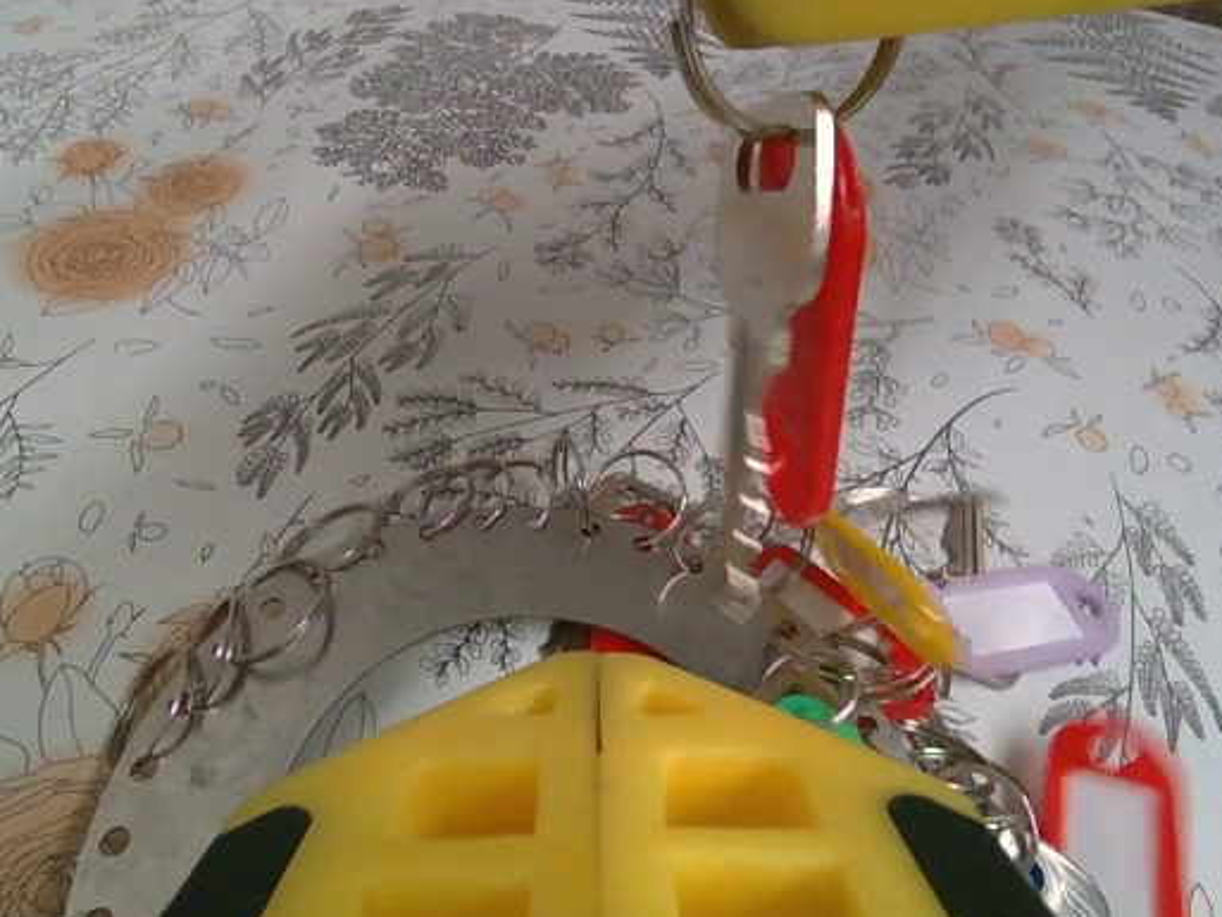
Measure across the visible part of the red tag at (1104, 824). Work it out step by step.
Physical span ≈ 2.4 cm
Edges: (1044, 828), (1182, 820)
Span in the image = √((1182 - 1044)² + (828 - 820)²) = 138 px
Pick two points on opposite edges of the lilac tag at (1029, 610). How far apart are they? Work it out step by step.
Physical span ≈ 2.3 cm
Edges: (1021, 570), (1041, 668)
Span in the image = √((1041 - 1021)² + (668 - 570)²) = 100 px
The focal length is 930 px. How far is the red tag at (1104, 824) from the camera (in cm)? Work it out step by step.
Depth = focal length × physical span / span in the image = 930 × 2.4 / 138 = 16.2 cm
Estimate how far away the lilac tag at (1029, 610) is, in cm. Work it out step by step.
Depth = focal length × physical span / span in the image = 930 × 2.3 / 100 = 21.4 cm
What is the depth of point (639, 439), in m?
0.232
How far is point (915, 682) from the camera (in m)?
0.177
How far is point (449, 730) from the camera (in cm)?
7.4
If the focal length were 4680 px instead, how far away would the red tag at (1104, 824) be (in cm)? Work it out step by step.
Depth = focal length × physical span / span in the image = 4680 × 2.4 / 138 = 81.4 cm
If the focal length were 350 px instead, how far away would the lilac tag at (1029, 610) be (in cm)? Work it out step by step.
Depth = focal length × physical span / span in the image = 350 × 2.3 / 100 = 8.0 cm
